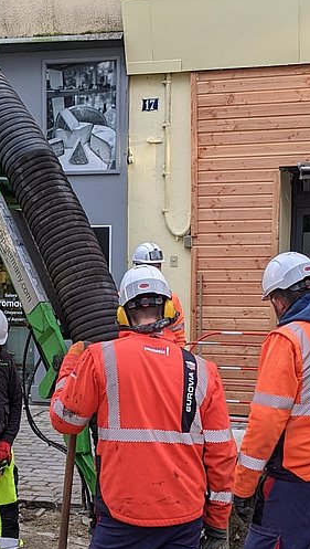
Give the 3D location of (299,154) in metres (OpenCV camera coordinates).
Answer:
(1.71, -1.42, 11.51)

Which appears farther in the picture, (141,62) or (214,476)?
(141,62)

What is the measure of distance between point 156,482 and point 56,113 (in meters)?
8.76

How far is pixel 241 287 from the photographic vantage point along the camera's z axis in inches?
459

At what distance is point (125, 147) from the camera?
12.1 meters

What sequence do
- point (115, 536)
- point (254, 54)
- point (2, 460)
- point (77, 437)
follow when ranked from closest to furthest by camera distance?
point (115, 536) → point (77, 437) → point (2, 460) → point (254, 54)

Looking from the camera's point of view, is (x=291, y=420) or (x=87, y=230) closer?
(x=291, y=420)

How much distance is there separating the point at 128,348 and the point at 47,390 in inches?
56.2

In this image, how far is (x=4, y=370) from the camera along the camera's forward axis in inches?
261

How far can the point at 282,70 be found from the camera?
11.6 m

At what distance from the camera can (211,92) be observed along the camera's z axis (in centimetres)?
1179

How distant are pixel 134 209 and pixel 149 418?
7899 millimetres

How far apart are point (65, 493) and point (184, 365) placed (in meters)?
1.15

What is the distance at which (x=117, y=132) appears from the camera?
39.9 feet

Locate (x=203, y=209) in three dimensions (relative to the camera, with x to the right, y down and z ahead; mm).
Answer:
(592, -798, 11812)

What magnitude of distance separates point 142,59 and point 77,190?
72.7 inches

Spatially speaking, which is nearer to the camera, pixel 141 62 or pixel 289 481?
pixel 289 481

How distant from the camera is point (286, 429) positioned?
15.3ft

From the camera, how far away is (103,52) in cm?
1219

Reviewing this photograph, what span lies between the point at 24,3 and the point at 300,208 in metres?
4.39

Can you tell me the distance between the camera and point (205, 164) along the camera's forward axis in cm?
1181

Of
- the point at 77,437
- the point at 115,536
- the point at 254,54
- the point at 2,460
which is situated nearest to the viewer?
the point at 115,536

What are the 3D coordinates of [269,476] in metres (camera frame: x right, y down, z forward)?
(0.58, 1.03, 4.76)
